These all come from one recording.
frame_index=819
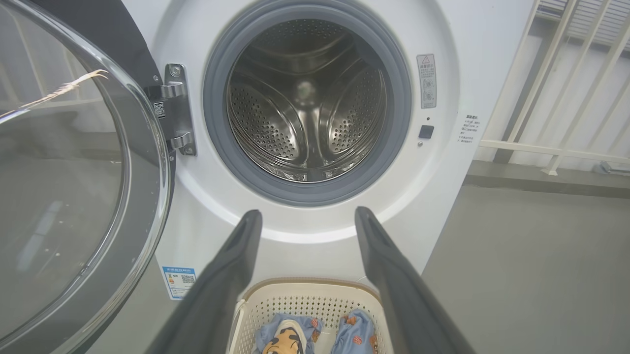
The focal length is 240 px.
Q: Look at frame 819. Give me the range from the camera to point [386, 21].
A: 33.8 centimeters
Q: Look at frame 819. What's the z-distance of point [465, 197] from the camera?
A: 123.9 centimeters
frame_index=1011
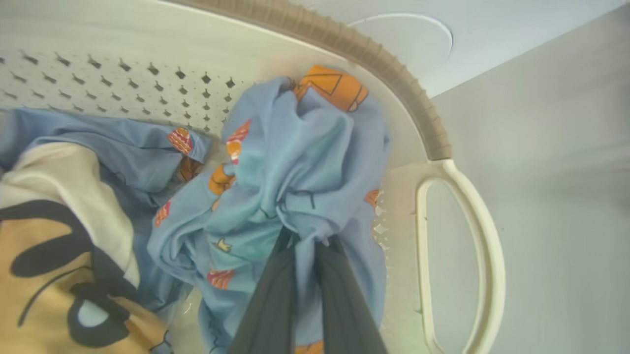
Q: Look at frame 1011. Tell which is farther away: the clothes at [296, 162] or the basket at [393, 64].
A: the basket
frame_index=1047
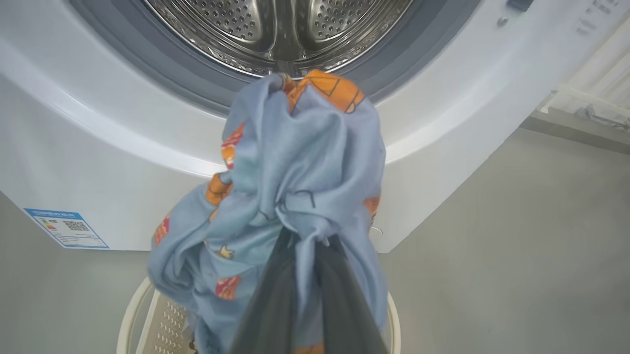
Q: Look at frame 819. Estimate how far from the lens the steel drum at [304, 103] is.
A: 71.7 centimeters
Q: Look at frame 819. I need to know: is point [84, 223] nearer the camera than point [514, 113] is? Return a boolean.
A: true
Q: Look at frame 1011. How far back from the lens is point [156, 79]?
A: 13.0 centimeters
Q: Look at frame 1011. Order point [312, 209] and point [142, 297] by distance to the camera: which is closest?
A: point [312, 209]
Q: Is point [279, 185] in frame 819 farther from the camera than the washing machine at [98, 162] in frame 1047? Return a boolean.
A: true
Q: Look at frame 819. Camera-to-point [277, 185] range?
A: 46.8 centimeters
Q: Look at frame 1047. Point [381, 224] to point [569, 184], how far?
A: 122.0 centimeters
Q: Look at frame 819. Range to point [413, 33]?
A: 34.7 centimeters
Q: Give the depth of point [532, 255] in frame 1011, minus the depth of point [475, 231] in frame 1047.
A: -29.6 centimeters
